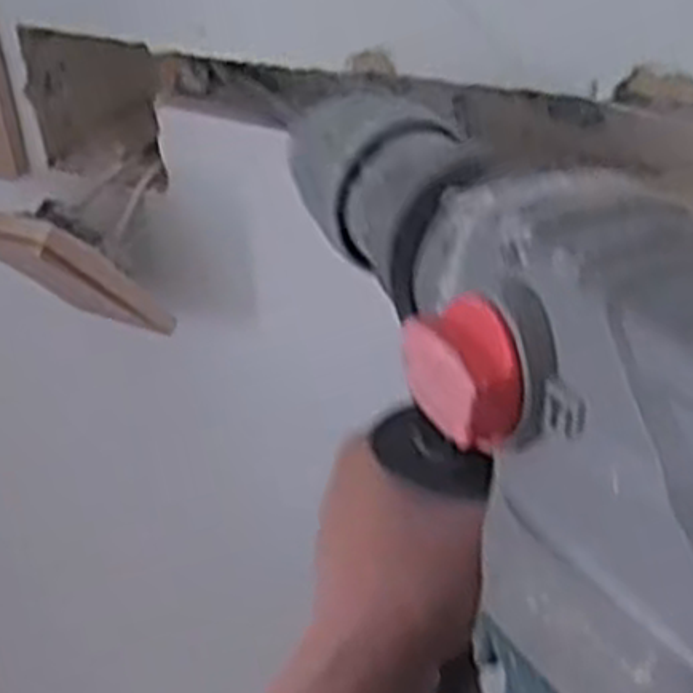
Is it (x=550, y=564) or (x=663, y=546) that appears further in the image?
(x=550, y=564)

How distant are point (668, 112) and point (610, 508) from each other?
0.219 meters

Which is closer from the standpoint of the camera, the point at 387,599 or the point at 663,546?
the point at 663,546

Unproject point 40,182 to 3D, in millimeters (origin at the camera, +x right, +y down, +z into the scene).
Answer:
(-149, -79, 601)

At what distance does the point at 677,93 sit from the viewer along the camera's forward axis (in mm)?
442

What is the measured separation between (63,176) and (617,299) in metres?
0.381

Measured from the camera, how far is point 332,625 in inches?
14.95

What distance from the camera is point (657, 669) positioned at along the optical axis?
0.883 ft

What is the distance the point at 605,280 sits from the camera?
289mm

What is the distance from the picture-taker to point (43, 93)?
0.588 metres

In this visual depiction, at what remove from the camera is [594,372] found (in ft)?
0.936

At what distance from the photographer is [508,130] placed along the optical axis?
0.482 meters

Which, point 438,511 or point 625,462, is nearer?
point 625,462

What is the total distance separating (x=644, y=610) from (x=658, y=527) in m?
0.020

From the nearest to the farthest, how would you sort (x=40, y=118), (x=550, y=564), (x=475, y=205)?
(x=550, y=564), (x=475, y=205), (x=40, y=118)

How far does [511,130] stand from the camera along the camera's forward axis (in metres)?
0.482

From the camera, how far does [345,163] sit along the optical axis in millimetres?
408

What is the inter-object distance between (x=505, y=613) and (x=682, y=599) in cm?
6.9

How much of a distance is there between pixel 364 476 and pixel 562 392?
0.127 metres

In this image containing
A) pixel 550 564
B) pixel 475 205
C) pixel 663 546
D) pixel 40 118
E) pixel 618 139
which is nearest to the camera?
pixel 663 546

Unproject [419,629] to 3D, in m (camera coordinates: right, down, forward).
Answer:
(0.023, 0.091, 0.378)

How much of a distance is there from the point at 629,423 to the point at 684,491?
0.021 meters

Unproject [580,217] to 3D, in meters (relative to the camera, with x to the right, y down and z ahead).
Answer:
(0.062, -0.034, 0.316)
